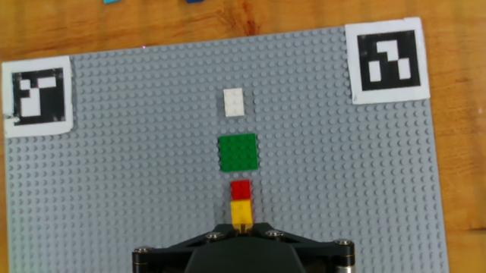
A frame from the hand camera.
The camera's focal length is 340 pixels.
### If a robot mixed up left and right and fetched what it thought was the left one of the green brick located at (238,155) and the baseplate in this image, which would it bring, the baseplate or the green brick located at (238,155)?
the green brick

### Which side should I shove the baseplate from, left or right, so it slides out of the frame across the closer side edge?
right

